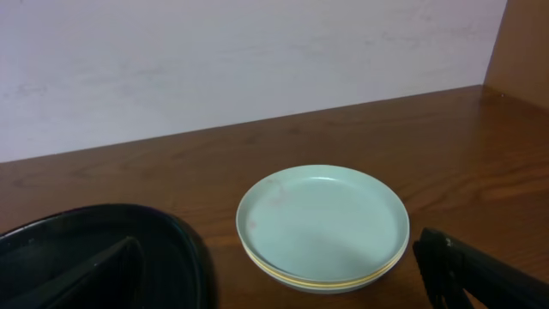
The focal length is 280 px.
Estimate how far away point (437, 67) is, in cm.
61.0
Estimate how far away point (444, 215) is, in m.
0.32
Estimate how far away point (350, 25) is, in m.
0.55
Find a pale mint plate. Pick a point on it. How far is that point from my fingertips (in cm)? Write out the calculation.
Where the fingertips would meet: pixel (271, 255), depth ~ 9.5 cm
Pale mint plate: pixel (322, 224), depth ~ 32.8 cm
Forward = object depth - fingertip depth = 32.8 - 9.5 = 23.3 cm
Right of the fingertips ~ 6.0 cm
Down from the fingertips ~ 4.9 cm
Distance = sqrt(forward**2 + right**2 + down**2) = sqrt(23.3**2 + 6.0**2 + 4.9**2) = 24.6 cm
